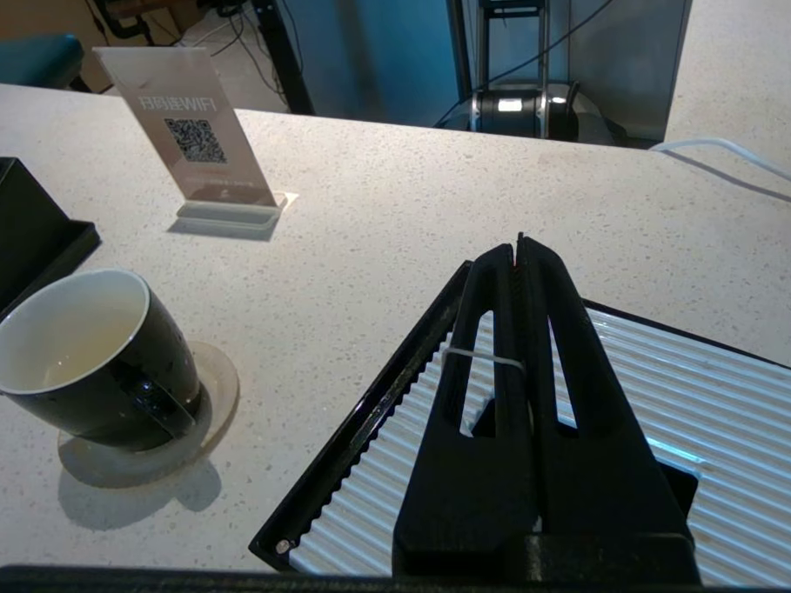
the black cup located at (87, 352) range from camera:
13.9 inches
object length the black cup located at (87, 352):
4.6 inches
